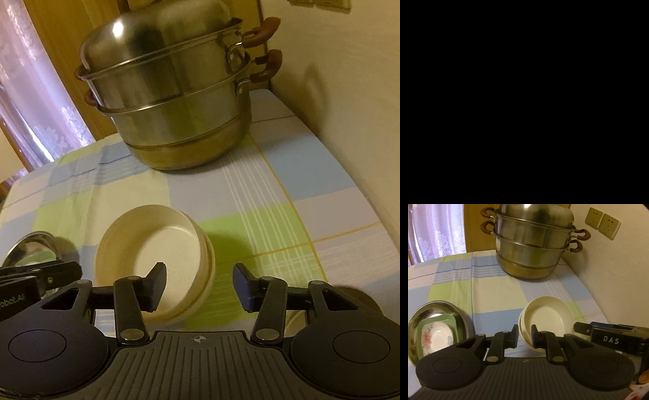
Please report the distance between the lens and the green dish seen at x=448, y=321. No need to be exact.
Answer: 25cm
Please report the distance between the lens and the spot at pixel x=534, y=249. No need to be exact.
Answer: 30cm
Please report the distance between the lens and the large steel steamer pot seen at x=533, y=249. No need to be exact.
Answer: 30cm
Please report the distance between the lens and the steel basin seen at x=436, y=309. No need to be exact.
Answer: 24cm
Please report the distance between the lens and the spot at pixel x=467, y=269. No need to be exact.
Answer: 40cm
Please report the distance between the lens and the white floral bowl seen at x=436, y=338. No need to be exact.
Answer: 22cm
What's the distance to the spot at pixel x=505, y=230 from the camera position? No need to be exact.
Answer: 28cm
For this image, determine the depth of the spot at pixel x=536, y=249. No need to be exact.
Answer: 30cm
